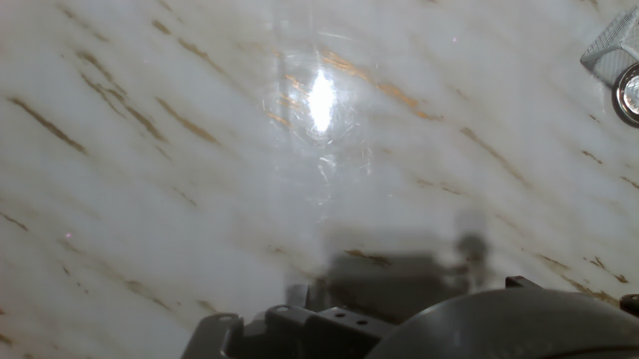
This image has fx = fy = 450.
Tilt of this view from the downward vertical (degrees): 1°
